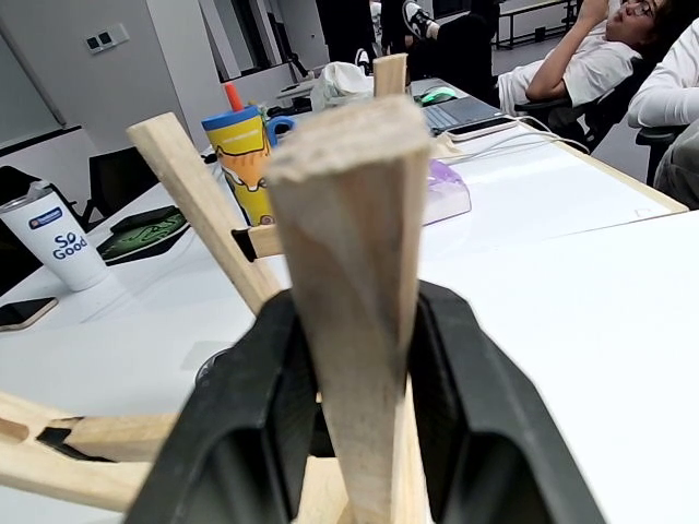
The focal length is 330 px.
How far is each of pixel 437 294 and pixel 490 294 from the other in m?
0.297

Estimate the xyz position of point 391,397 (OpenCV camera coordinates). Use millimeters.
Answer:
(8, 28, 77)

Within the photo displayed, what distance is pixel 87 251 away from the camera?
0.603 metres

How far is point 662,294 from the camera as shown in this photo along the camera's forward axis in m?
0.290

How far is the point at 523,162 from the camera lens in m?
0.596

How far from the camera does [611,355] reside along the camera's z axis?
0.257 metres

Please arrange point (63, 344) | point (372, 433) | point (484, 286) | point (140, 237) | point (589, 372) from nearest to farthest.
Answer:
1. point (372, 433)
2. point (589, 372)
3. point (484, 286)
4. point (63, 344)
5. point (140, 237)

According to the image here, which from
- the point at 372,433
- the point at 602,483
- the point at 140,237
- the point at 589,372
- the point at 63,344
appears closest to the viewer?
the point at 372,433

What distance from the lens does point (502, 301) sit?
331mm

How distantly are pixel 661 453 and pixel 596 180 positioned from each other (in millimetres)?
412

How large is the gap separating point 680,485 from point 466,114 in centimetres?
94.9

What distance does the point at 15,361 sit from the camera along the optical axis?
0.460 m

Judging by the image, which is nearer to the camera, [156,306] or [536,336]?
[536,336]

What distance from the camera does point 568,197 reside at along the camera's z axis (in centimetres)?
46.6

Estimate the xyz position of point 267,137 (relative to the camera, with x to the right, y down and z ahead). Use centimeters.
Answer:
(-13.5, -21.1, 50.2)

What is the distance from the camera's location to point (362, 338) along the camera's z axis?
2.65 inches

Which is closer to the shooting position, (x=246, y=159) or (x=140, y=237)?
(x=246, y=159)

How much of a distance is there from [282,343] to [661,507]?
0.796 feet

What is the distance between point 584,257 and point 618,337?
4.61 inches

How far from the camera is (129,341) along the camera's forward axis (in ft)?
1.427

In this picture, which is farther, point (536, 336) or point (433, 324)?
point (536, 336)

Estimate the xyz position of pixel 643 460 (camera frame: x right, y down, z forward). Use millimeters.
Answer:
(173, 111, 197)

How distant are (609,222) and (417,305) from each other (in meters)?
0.438
